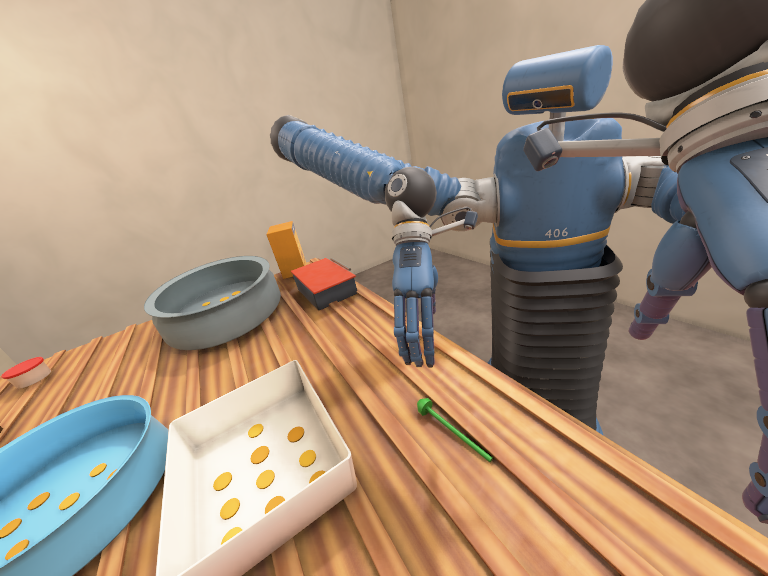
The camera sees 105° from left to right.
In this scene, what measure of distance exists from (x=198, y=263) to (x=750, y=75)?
9.581 feet

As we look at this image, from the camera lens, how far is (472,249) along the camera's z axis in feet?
9.834

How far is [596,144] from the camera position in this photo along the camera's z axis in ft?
0.693

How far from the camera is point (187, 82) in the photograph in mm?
2115

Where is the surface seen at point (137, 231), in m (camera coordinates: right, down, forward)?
(-1.853, -0.425, 2.215)

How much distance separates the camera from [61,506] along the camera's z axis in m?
0.585

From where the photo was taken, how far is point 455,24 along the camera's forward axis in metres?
2.227

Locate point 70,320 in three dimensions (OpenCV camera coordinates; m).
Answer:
(-2.305, 0.239, 2.166)

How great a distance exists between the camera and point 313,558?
1.485ft

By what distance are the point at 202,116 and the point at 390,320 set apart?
2.315 meters

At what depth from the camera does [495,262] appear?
0.925 m

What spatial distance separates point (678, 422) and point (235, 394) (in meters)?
1.718

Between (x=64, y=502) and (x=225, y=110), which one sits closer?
(x=64, y=502)

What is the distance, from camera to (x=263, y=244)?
2711mm

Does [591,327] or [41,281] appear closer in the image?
[591,327]

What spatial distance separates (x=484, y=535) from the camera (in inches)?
16.88

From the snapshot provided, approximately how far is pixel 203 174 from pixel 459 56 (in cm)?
221.0

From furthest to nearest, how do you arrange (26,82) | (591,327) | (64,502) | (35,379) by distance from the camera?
(26,82)
(35,379)
(591,327)
(64,502)

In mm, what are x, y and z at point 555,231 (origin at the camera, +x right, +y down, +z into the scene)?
(478, -158, 822)

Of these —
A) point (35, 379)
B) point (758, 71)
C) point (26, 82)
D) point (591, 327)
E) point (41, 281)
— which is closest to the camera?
point (758, 71)

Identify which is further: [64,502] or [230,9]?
[230,9]

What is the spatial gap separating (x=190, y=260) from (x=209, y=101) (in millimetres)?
1231

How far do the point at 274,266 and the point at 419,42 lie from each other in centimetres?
237.6
